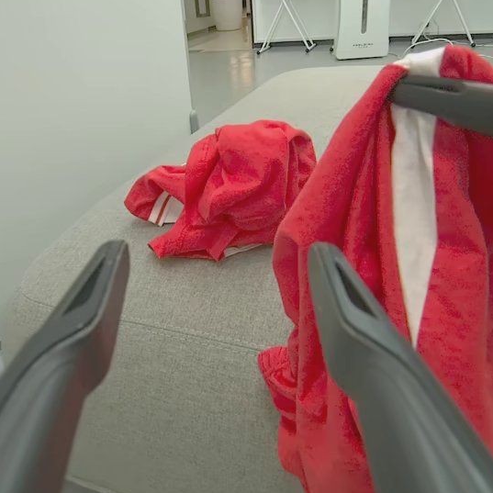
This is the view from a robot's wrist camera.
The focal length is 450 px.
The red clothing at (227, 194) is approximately 10.1 centimeters in width.
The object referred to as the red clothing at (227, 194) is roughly 16.5 centimeters long.
